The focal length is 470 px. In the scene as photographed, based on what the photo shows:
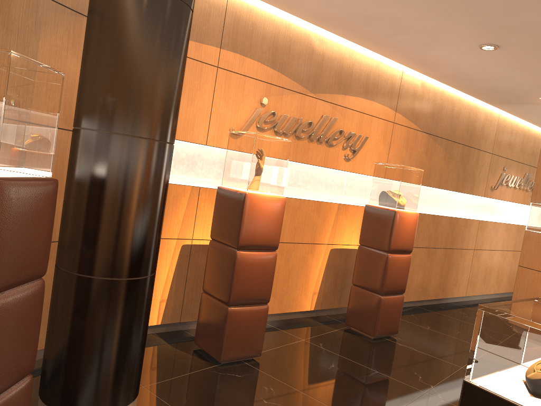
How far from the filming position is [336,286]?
19.6 feet

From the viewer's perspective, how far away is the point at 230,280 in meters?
3.94

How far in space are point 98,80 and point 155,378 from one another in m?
2.24

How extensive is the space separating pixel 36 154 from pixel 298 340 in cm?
353

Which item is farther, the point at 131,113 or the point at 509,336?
the point at 131,113

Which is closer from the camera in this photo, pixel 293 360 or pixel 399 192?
pixel 293 360

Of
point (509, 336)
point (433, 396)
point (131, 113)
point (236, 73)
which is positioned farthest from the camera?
point (236, 73)

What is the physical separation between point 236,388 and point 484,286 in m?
6.42

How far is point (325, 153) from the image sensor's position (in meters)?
5.50

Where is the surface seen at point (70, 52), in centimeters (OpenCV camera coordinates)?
(-142, -107, 332)

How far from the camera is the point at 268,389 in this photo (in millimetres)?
3700

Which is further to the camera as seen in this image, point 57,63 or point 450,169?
point 450,169

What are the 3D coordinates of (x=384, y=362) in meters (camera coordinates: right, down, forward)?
(1.14, 1.59, 4.68)

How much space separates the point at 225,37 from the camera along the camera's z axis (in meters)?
4.45

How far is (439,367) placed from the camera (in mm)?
4791

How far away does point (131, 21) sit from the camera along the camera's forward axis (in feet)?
8.59

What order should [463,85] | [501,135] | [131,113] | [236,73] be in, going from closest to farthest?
1. [131,113]
2. [236,73]
3. [463,85]
4. [501,135]

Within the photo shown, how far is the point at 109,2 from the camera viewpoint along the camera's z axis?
8.61 ft

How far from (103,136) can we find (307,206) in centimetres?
314

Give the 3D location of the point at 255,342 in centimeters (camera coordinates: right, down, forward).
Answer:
(-13, 124, 416)

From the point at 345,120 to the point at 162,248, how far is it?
2.70 meters

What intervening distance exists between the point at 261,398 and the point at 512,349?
6.62ft

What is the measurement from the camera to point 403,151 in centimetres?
643
